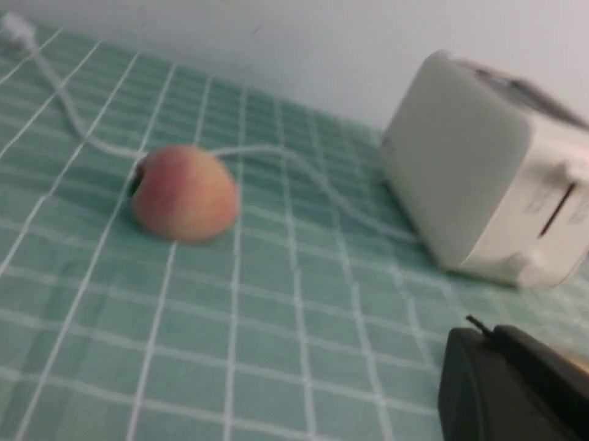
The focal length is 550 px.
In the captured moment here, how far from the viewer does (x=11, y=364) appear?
26.2cm

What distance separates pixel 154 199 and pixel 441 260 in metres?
0.26

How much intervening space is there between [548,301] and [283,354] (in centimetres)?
31.7

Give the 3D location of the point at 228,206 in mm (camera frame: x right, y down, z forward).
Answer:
(-47, -10, 395)

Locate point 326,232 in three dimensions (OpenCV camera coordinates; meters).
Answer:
(0.029, 0.011, 0.496)

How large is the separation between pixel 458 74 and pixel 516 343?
0.46m

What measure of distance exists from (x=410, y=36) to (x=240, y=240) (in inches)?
16.04

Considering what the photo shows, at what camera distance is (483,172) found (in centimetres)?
46.0

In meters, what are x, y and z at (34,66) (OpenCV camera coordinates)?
(-0.262, -0.155, 0.550)

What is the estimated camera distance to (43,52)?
58.4cm

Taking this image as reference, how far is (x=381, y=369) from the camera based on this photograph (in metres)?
0.37

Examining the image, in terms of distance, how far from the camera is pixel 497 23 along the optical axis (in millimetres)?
689

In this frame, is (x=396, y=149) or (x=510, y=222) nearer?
(x=510, y=222)

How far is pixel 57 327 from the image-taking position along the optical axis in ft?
0.95

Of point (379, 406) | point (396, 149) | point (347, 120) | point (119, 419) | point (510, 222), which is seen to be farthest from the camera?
point (347, 120)

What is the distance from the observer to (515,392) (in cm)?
9.3

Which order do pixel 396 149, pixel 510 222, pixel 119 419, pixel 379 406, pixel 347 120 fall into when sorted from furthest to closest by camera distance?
pixel 347 120, pixel 396 149, pixel 510 222, pixel 379 406, pixel 119 419

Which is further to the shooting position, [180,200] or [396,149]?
[396,149]

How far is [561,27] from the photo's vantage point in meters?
0.69

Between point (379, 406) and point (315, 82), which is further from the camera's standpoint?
point (315, 82)

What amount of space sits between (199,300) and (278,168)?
24.0cm

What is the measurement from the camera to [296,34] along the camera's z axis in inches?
27.46

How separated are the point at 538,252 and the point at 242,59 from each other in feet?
1.42
